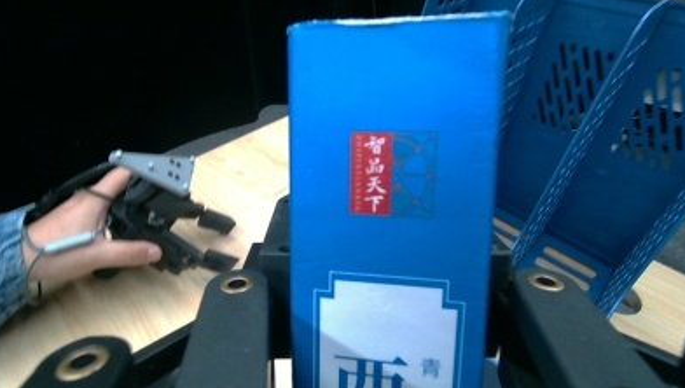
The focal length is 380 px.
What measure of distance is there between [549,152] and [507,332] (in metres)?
0.40

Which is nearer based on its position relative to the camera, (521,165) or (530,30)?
(530,30)

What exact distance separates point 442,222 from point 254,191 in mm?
483

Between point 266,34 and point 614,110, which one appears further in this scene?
point 266,34

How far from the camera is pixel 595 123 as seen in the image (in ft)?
1.09

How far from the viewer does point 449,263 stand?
0.213 ft

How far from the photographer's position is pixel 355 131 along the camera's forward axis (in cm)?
6.4

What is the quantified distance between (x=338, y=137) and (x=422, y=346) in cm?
4.0

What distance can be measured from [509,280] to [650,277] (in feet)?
1.57

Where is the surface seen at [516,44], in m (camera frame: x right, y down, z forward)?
(0.153, -0.132, 0.335)

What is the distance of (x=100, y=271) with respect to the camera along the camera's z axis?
0.40 m

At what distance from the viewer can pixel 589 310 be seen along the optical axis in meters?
0.07

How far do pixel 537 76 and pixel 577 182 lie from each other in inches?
4.76

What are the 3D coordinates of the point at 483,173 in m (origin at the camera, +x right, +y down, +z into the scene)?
(0.022, -0.003, 0.061)

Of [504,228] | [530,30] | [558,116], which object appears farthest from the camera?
[504,228]

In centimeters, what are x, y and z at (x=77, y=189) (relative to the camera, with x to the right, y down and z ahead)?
(-24.4, -0.4, 34.2)

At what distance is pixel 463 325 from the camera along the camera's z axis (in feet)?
0.22

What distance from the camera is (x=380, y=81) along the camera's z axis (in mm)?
61

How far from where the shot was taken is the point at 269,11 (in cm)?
148.3

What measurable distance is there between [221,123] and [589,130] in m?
1.47

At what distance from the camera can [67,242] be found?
1.047 feet

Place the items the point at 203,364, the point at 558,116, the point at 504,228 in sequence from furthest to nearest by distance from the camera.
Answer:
the point at 504,228
the point at 558,116
the point at 203,364

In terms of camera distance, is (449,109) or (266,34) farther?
(266,34)
